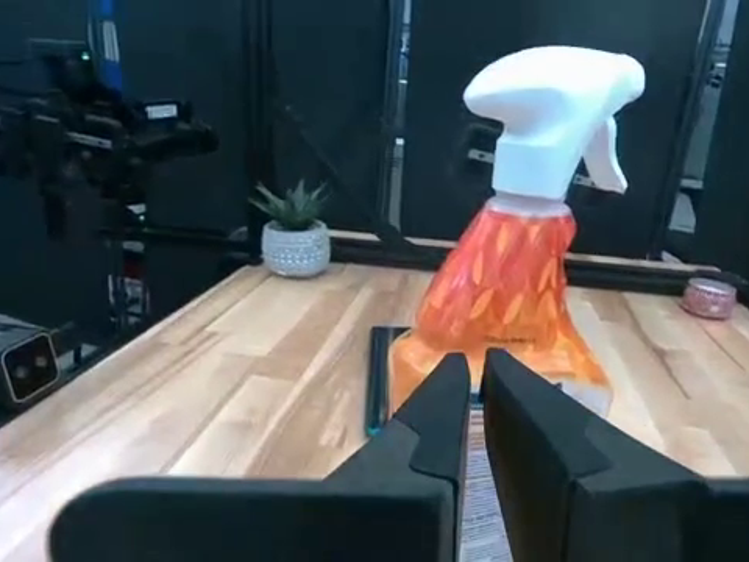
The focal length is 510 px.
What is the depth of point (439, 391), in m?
0.084
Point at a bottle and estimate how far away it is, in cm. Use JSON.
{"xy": [554, 91], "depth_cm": 19.0}
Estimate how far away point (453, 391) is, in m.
0.084
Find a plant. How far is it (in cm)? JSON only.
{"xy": [294, 209], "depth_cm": 68.3}
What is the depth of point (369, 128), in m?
1.209
